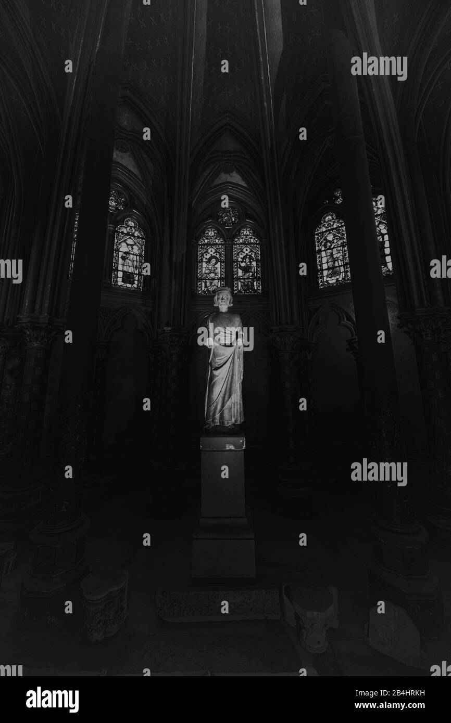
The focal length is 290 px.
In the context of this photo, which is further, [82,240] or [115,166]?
[115,166]

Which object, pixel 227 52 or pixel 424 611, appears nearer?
pixel 424 611

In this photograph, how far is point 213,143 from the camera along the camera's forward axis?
33.8 ft

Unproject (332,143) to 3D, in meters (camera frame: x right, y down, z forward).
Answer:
(3.63, -7.39, 9.77)

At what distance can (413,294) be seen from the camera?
6496 millimetres

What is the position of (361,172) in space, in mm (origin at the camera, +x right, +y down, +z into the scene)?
(2012, -2799, 4273)

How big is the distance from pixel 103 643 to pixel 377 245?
5.92 meters

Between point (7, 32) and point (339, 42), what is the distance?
26.1 feet

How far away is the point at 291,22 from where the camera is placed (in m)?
8.40

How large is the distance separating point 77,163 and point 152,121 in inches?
135

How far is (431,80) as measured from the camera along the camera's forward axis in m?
6.99

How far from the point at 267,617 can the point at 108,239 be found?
1091 centimetres

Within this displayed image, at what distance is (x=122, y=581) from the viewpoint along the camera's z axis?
10.9 feet

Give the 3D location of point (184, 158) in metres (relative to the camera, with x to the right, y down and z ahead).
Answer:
(-1.38, -6.75, 9.59)

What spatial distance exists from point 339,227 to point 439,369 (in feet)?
22.2

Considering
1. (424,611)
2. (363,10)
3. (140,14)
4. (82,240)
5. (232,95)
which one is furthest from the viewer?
(232,95)

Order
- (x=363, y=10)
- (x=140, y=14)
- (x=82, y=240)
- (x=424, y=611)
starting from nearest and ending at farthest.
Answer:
(x=424, y=611) → (x=82, y=240) → (x=363, y=10) → (x=140, y=14)

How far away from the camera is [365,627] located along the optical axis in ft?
10.5

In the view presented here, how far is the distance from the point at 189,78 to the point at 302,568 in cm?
1294

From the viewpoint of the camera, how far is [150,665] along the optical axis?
2836mm

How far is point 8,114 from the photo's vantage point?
26.7ft

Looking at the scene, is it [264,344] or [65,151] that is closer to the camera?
[65,151]

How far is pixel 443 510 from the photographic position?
566 cm
